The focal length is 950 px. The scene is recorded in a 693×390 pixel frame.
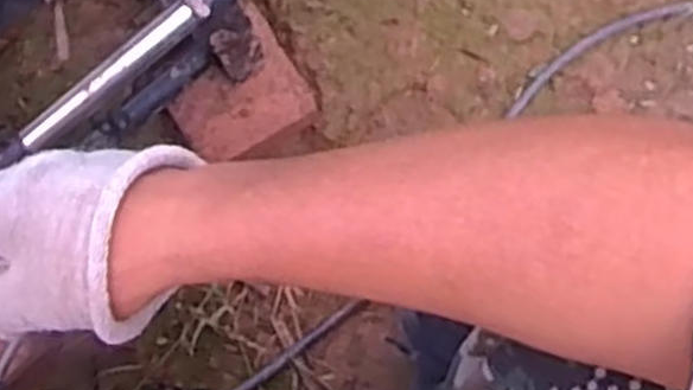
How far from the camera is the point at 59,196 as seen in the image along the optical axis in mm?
406

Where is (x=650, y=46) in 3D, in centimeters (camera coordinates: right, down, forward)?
(27.3, -13.7, 90.0)

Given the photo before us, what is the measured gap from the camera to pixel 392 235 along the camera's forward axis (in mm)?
360

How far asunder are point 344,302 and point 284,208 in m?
0.509

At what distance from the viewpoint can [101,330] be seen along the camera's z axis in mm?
405

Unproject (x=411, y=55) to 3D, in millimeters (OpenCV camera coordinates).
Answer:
(58, -129, 875)

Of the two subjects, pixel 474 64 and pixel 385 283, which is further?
pixel 474 64

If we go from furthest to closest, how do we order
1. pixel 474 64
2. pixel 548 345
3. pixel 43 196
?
pixel 474 64
pixel 43 196
pixel 548 345

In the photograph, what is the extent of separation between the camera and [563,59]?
89.2cm

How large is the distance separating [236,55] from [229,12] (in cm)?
7.1

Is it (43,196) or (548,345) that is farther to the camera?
(43,196)

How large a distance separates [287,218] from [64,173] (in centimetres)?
11.4

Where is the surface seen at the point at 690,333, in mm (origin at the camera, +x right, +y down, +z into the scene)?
(105, 42, 318)

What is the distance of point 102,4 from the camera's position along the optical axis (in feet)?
2.687

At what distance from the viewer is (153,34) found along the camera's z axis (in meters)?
0.653

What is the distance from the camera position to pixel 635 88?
89.5 centimetres

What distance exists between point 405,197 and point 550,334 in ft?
0.226

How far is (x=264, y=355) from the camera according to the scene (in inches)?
33.85

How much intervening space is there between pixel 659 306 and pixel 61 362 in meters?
0.611

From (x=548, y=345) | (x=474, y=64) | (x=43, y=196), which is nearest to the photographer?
(x=548, y=345)

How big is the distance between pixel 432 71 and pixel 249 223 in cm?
52.9

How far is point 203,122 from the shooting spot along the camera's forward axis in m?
0.809
